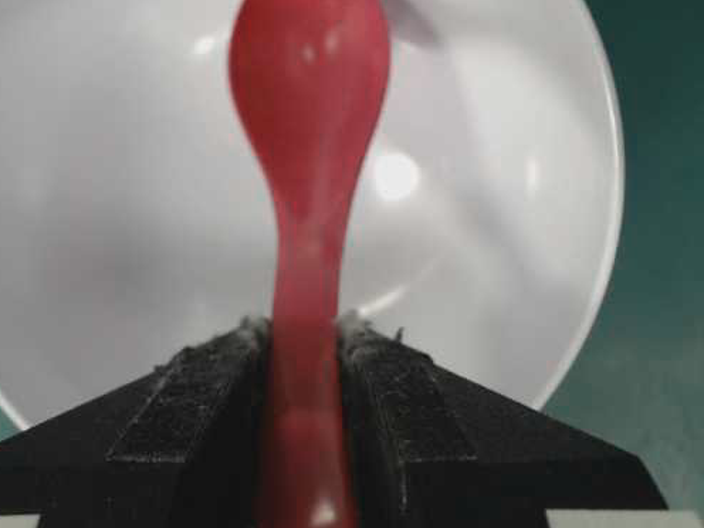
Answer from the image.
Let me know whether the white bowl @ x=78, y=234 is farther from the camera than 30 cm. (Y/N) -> N
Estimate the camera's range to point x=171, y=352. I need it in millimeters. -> 256 mm or so.
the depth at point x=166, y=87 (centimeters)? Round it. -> 25 cm or so.
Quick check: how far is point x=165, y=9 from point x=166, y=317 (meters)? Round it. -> Approximately 0.08 m.
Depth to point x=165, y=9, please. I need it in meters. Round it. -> It's 0.24 m away.
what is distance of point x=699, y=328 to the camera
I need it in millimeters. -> 267 mm.
